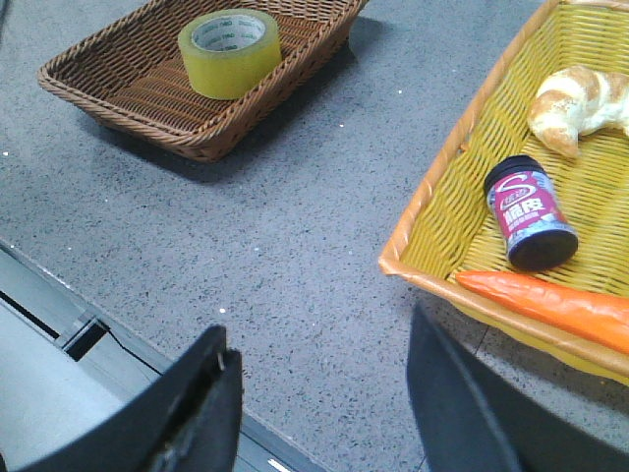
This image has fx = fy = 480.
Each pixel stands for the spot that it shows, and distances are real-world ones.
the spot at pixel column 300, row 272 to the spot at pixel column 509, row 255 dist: 0.159 m.
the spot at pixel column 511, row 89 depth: 0.443 m.
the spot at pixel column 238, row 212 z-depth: 0.444 m.
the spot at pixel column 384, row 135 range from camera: 0.497 m.
